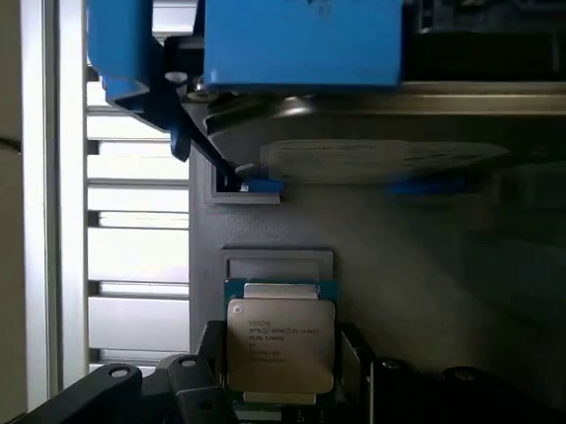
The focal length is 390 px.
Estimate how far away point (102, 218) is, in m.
0.215
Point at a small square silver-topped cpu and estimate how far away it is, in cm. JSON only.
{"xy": [282, 340], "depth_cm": 13.9}
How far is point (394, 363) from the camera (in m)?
0.107
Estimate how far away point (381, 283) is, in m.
0.202
